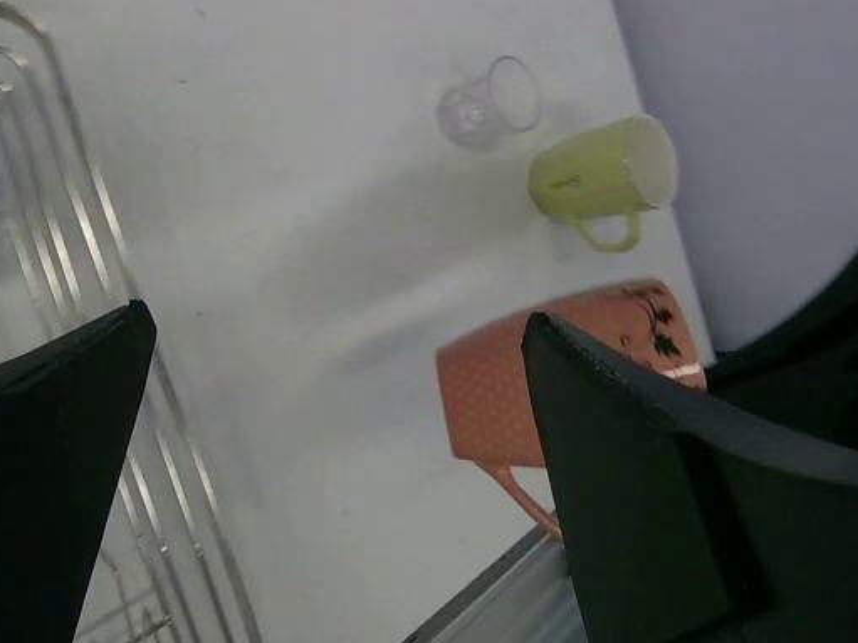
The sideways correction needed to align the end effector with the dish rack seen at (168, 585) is 11.0 cm to the left.
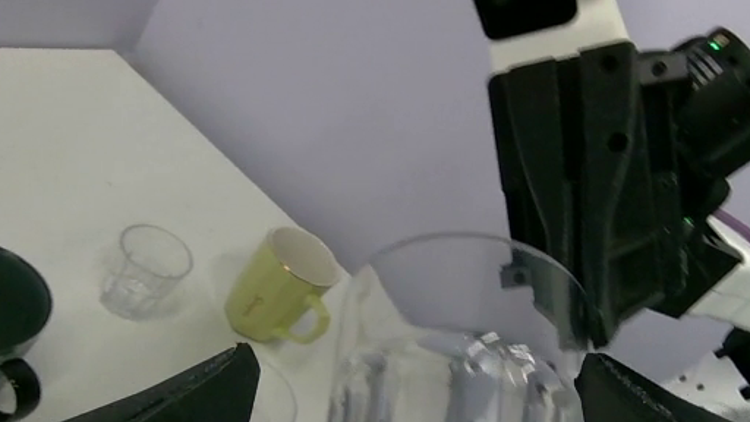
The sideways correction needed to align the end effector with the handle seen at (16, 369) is 25.7 cm to the left.
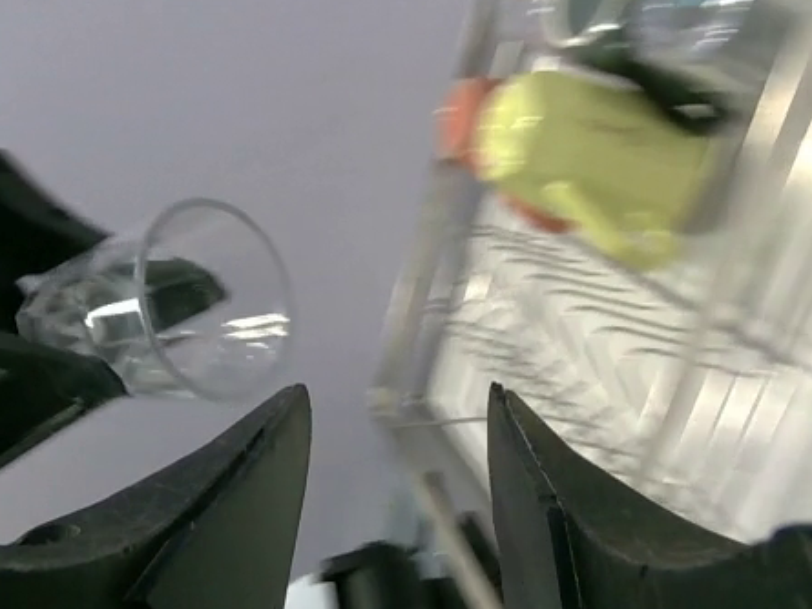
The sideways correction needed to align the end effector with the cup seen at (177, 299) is 7.7 cm to the left.
